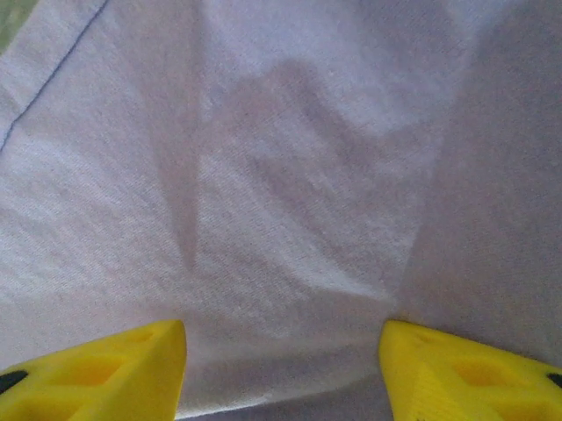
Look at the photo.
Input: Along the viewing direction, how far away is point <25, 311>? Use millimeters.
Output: approx. 114 millimeters
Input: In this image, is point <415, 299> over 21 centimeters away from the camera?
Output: no
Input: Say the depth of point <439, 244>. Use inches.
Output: approx. 3.2 inches
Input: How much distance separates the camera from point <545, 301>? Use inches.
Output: approx. 3.1 inches
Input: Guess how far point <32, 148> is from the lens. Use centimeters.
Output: approx. 9.3 centimeters
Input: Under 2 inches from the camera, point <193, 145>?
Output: no
